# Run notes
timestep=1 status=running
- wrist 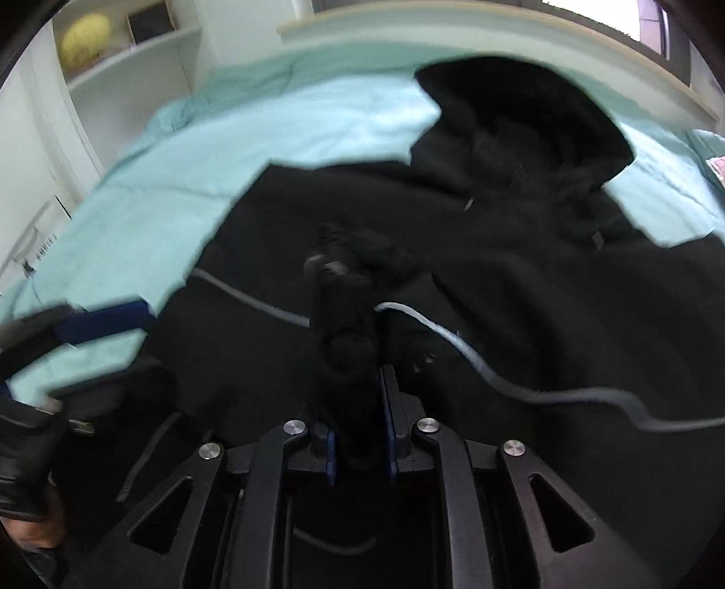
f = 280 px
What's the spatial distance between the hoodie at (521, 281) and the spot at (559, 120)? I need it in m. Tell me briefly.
About 0.287 meters, straight-line.
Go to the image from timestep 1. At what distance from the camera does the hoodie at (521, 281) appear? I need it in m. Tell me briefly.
About 0.141 meters from the camera.
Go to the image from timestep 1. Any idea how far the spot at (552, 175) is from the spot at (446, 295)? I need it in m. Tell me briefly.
Close to 0.212 meters.
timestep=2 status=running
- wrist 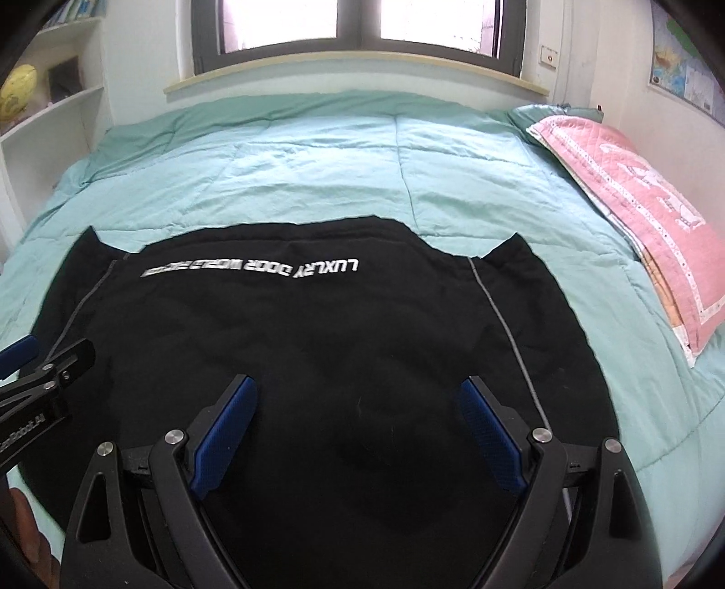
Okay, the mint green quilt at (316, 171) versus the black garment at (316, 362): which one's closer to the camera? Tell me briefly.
The black garment, it seems.
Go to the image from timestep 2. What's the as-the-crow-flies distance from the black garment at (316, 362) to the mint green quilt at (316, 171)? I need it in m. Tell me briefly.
About 0.375 meters, straight-line.
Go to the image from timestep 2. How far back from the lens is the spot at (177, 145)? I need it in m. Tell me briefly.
About 0.558 meters.
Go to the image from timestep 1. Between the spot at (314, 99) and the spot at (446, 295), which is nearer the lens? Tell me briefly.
The spot at (446, 295).
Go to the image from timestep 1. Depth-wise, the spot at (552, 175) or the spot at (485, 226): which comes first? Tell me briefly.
The spot at (485, 226) is in front.
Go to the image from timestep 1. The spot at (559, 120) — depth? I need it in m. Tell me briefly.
0.238 meters, roughly.
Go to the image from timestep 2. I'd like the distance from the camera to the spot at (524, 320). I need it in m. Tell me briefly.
Somewhere near 0.174 meters.
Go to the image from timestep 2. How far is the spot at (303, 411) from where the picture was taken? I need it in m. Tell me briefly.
It's about 0.123 meters away.
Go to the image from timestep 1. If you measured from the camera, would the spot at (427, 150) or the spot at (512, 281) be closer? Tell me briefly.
the spot at (512, 281)
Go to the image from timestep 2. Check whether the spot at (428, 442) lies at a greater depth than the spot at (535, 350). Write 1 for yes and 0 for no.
0
